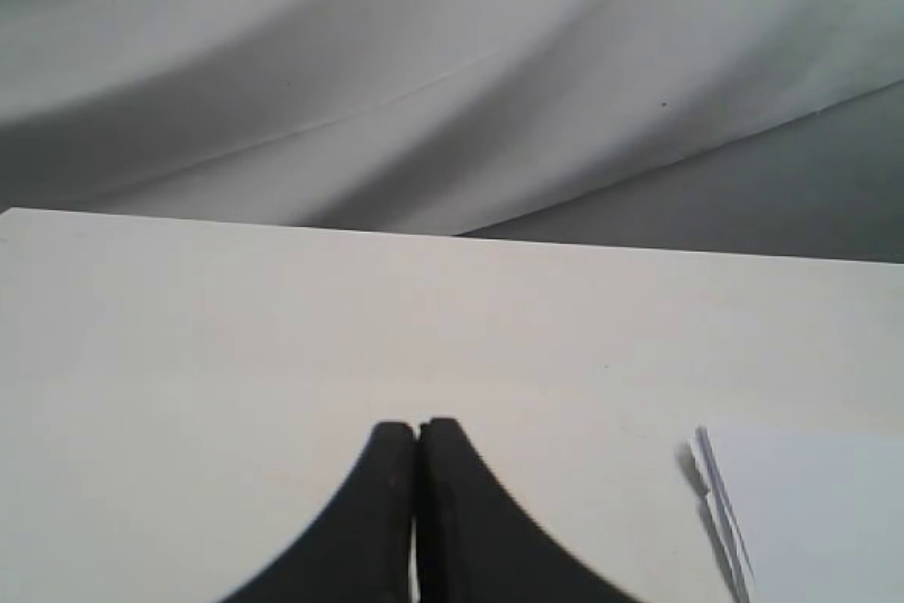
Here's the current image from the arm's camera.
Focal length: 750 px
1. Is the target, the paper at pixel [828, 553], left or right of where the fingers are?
Relative to my fingers, the paper at pixel [828, 553] is on my right.
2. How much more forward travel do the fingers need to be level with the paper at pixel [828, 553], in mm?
To be level with the paper at pixel [828, 553], the gripper must still advance 178 millimetres.
